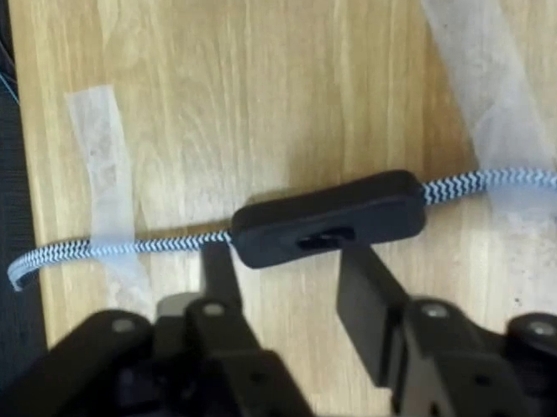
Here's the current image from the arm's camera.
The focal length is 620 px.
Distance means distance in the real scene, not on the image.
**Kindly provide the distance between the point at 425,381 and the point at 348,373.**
11.4 cm

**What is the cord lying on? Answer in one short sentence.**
The cord is lying on a wooden surface.

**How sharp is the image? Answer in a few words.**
Slightly soft and blurry

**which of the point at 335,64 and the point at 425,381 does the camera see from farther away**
the point at 335,64

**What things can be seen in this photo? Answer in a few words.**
Patterned cord, black switch, tape strips, wooden surface, black gripper

